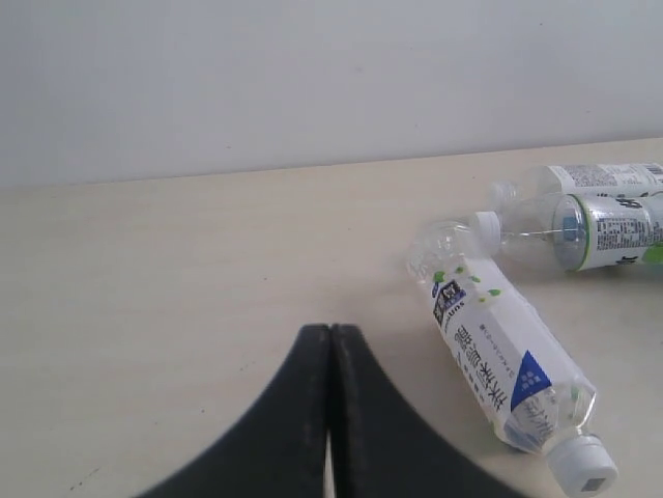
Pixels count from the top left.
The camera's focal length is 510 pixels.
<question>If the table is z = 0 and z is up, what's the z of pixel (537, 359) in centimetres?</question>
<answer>Relative to the table, the height of pixel (537, 359) is 5.5 centimetres.</answer>
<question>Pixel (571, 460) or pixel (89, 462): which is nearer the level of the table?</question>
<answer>The one that's lower is pixel (89, 462).</answer>
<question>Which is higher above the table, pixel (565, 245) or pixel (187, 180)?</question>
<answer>Of pixel (565, 245) and pixel (187, 180), pixel (565, 245) is higher.</answer>
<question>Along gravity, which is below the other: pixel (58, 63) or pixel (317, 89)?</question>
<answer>The one that's lower is pixel (317, 89).</answer>
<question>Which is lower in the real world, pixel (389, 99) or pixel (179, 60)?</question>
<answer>The one that's lower is pixel (389, 99).</answer>
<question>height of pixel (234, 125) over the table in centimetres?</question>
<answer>Measured up from the table, pixel (234, 125) is at 6.5 centimetres.</answer>
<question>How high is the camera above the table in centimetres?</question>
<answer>The camera is 28.2 centimetres above the table.</answer>
